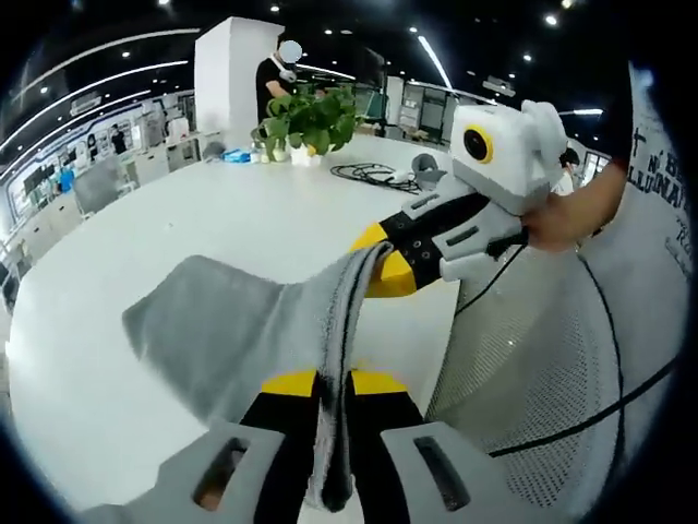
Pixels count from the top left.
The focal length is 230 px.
Question: I'm trying to figure out how much farther back the potted plant seen at x=312, y=121 is than the grey towel seen at x=233, y=329. Any idea, in metres?
Answer: 0.402

Question: Find the depth of pixel x=193, y=316. Give it in metres.
Answer: 0.241

Question: Who's closer to the camera, pixel x=299, y=120 or pixel x=365, y=142?
Answer: pixel x=299, y=120

Question: Let me know the depth of pixel x=293, y=154. Give it in metres.
Answer: 0.798

Question: How far away from the viewer does the white table seen at x=251, y=213 sit, in metres?
Answer: 0.476

Question: What's the distance to pixel x=410, y=386 from the camera position, in metres?
Answer: 0.207

